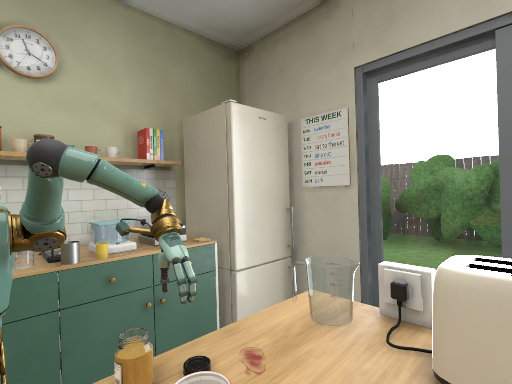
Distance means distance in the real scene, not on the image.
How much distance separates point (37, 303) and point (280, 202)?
5.234 feet

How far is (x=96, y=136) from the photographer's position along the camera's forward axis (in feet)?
6.529

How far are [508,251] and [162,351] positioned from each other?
195.2cm

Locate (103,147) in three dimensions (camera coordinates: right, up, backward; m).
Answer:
(-1.076, 0.314, -2.019)

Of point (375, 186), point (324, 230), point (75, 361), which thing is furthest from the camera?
point (324, 230)

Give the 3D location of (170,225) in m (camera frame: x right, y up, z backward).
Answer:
(-0.175, -0.068, -0.585)

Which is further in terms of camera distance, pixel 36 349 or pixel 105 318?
pixel 105 318

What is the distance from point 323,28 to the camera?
7.202 ft

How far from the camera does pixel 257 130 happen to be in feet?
6.955

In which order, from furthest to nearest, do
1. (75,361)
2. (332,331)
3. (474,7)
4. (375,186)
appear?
(375,186), (474,7), (75,361), (332,331)

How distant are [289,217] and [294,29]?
61.86 inches

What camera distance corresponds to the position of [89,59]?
77.55 inches

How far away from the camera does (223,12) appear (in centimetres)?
228.3

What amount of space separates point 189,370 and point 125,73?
219.9cm

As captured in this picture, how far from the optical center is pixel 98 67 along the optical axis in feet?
6.587

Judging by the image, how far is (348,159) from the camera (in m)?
2.052

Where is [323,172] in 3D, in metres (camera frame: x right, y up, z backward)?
(0.520, 0.150, -2.204)

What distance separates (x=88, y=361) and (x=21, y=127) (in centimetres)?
138.2

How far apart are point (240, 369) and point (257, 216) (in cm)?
159.1

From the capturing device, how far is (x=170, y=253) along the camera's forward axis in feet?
1.786

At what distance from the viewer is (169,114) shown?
2371 millimetres

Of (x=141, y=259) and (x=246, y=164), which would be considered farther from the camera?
(x=246, y=164)

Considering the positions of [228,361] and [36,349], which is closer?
[228,361]
